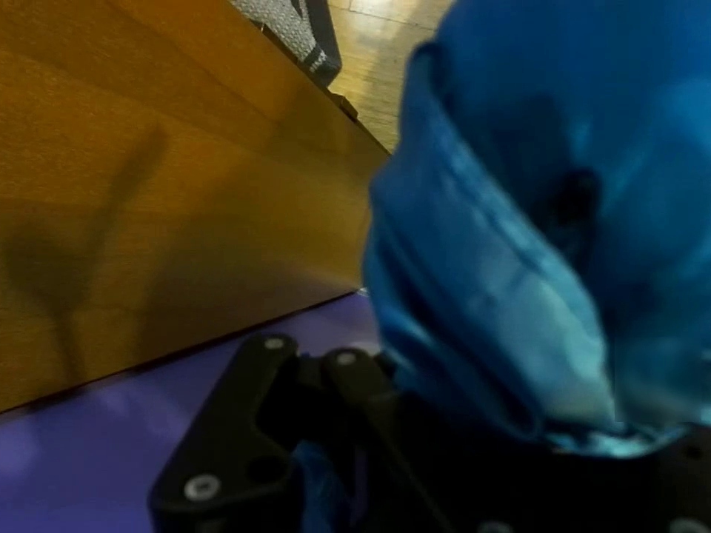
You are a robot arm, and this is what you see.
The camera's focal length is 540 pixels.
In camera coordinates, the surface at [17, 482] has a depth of 14.8 inches.
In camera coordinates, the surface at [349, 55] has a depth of 80.7 inches.
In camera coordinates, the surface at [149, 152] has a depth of 19.1 inches.
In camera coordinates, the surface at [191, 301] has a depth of 26.0 inches.
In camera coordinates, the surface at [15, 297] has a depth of 15.7 inches.
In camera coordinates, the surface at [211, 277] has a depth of 27.2 inches.
